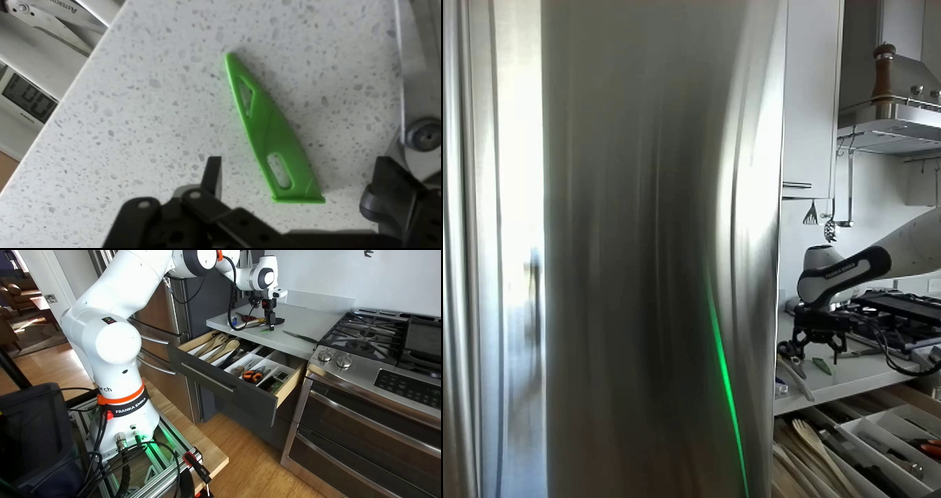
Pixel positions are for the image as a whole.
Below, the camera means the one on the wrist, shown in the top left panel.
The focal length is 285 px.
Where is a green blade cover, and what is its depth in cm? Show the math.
Pixel: (273, 131)
Edge pixels: (248, 139), (289, 122)
Size in pixels = sqrt((289 - 248)^2 + (139 - 122)^2) = 44 px
Actual size: about 2.4 cm
Depth = focal length * actual size / size in pixels = 285 * 2.4 / 44 = 15.5 cm
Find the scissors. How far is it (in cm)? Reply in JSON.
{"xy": [425, 90], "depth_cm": 13.7}
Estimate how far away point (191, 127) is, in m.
0.159
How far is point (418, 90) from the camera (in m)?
0.138
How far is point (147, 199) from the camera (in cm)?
11.1
